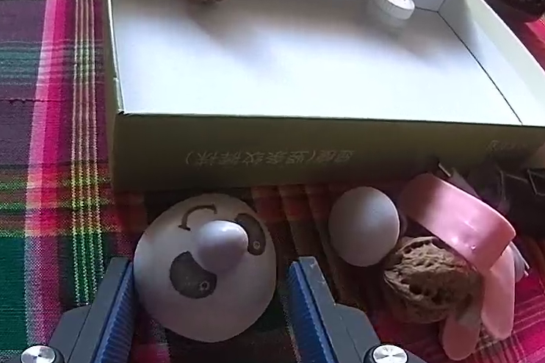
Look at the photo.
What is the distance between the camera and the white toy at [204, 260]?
About 4.3 inches.
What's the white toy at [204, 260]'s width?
roughly 1.5 inches
